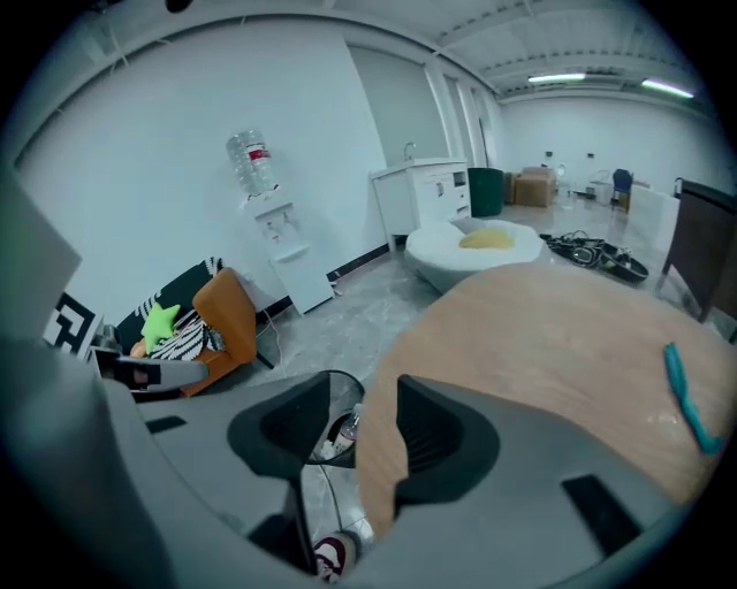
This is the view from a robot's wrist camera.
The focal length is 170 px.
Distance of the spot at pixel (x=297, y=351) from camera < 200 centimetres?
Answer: Yes.
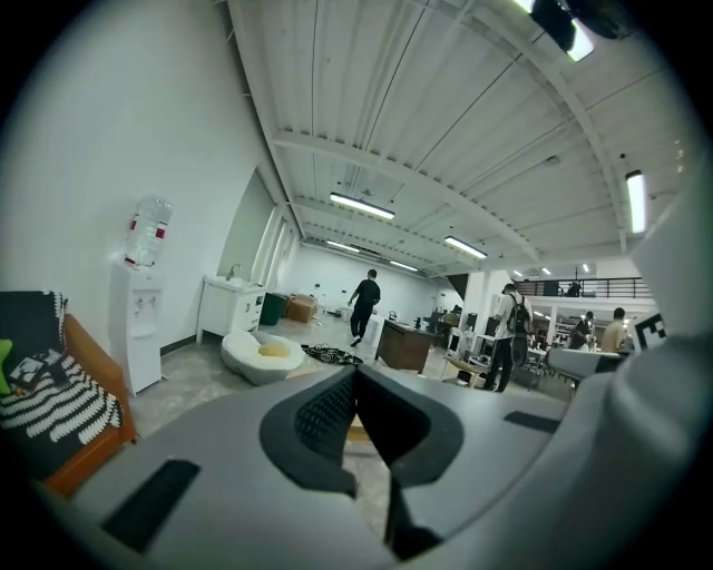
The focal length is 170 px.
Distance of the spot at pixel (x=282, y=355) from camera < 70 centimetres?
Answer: No.
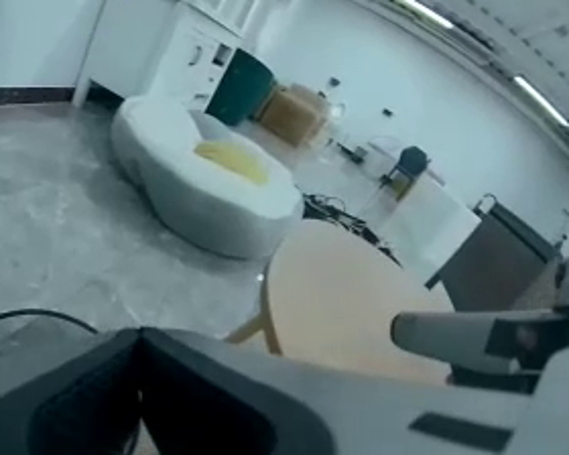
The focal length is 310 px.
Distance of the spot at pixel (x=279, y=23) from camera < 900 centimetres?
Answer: Yes.
